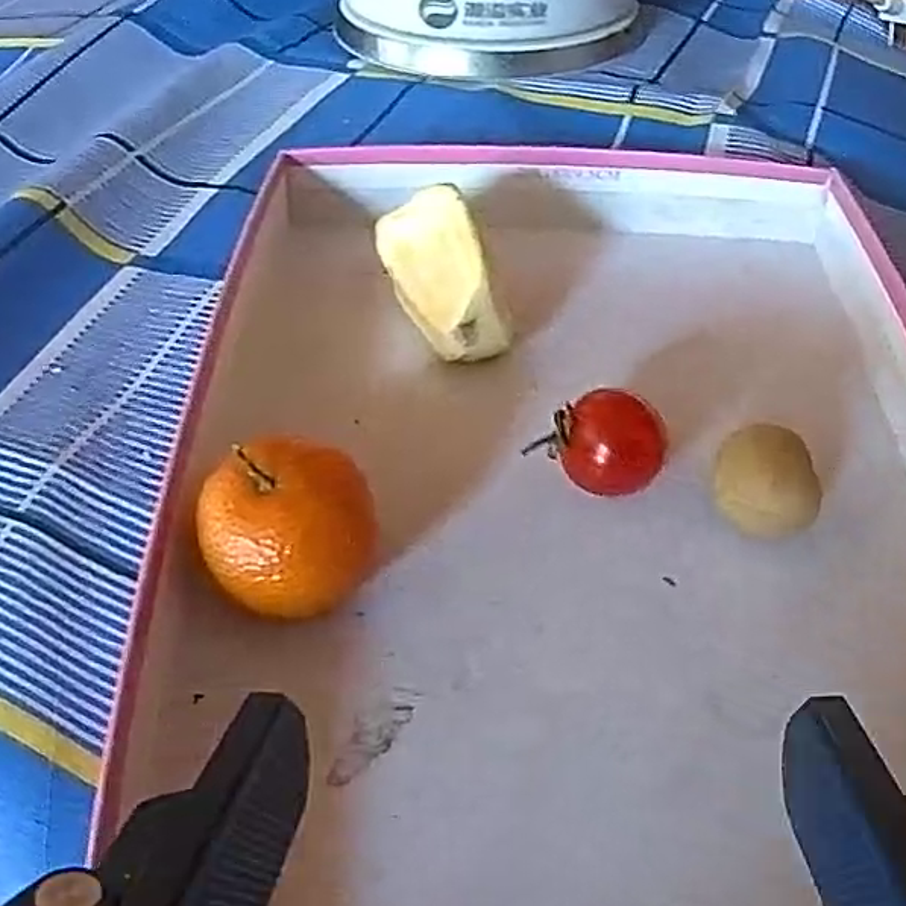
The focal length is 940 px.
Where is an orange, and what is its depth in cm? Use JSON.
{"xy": [284, 525], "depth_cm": 17.9}
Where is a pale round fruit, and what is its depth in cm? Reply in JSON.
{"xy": [765, 480], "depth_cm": 21.0}
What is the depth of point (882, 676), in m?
0.200
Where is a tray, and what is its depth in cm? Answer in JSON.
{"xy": [905, 559], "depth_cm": 22.1}
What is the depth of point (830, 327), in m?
0.281
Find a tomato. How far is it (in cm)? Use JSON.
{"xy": [610, 442], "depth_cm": 21.7}
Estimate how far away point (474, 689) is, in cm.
19.3
